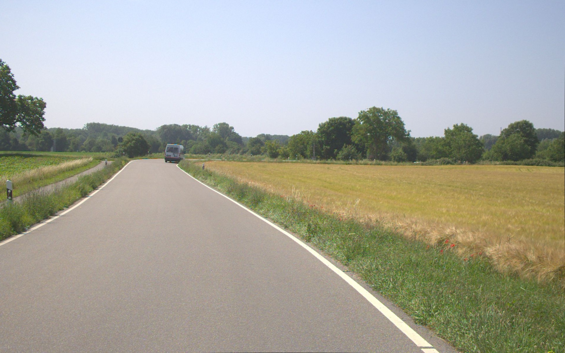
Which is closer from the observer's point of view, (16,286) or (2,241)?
(16,286)

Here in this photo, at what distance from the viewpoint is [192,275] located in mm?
13990

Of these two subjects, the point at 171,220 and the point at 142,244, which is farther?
the point at 171,220

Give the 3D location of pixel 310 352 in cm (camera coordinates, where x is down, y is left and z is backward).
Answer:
(146, -24, -823)

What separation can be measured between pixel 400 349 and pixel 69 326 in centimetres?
327

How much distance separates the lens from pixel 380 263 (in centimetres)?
1401

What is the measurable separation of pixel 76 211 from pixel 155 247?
11.3 m

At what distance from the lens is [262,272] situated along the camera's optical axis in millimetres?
14553

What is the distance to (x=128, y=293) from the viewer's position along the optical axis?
39.5 feet

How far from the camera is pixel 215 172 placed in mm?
65706

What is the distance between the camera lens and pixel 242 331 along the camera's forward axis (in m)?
9.35

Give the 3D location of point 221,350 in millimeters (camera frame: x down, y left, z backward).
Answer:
(1466, 493, -8370)

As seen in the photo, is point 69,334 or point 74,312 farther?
point 74,312

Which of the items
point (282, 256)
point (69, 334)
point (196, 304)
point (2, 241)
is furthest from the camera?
point (2, 241)

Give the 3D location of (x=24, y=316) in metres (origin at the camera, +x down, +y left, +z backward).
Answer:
(1.46, 2.63, -10.37)

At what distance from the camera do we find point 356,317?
404 inches

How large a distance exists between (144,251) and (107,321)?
25.8 ft

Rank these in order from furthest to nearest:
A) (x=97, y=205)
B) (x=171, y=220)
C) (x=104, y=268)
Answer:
(x=97, y=205) → (x=171, y=220) → (x=104, y=268)

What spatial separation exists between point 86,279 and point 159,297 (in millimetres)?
2378

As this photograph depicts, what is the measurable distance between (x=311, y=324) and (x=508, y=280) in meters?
4.73

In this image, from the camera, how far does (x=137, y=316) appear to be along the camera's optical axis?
10230 mm

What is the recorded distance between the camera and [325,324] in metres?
9.68

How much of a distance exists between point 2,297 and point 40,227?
11544 mm
